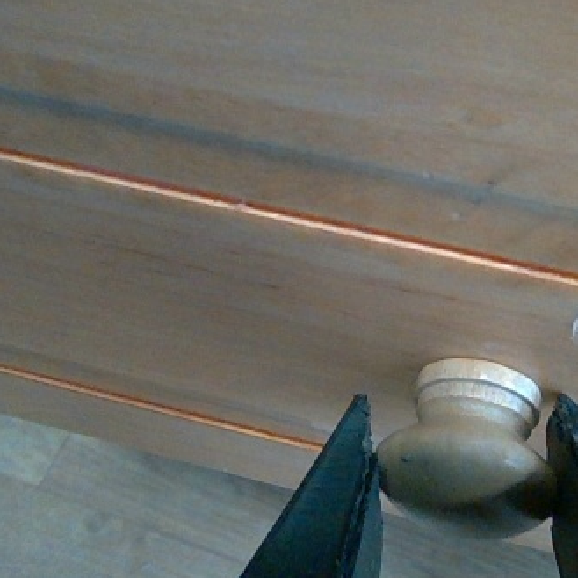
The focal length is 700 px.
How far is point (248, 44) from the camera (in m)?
0.06
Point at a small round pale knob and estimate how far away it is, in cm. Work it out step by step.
Position in the image: (468, 448)
Edge pixels: (446, 521), (510, 367)
Span in pixels = √((510 − 446)² + (521 − 367)²) = 167 px
True span ≈ 2.2 cm
Distance from the camera = focal length × true span ÷ span in pixels = 700 × 2.2 ÷ 167 = 9.2 cm
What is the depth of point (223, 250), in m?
0.09
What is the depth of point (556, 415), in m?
0.09
